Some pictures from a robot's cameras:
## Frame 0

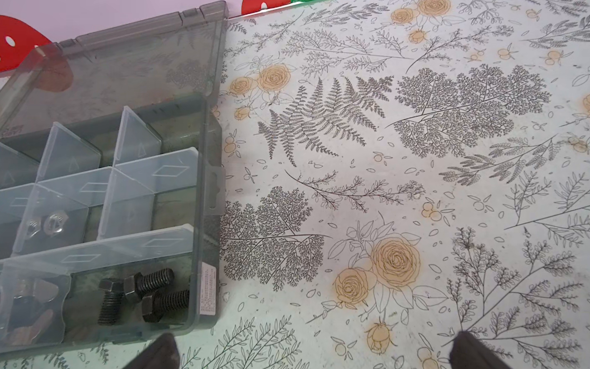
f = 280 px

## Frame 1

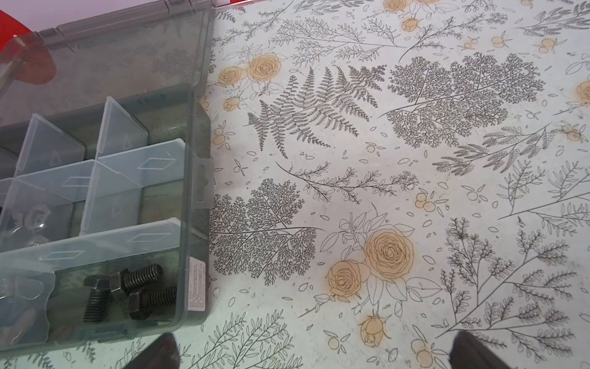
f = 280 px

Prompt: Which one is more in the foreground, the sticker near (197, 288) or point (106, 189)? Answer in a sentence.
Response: Pretty sure it's the sticker near (197, 288).

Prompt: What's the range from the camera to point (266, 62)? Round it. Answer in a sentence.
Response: The depth is 34 centimetres.

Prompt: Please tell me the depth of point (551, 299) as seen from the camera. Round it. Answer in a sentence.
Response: That's 19 centimetres.

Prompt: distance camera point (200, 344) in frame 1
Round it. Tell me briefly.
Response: 22 centimetres or so.

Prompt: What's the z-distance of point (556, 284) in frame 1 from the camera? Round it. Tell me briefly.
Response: About 19 centimetres.

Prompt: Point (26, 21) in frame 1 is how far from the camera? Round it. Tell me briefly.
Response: 43 centimetres.

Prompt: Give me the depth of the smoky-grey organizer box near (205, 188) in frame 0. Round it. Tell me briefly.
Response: 23 centimetres.

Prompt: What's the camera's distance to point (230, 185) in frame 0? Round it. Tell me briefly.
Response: Roughly 29 centimetres.

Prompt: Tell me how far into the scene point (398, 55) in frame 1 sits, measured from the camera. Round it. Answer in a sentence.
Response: Its depth is about 30 centimetres.

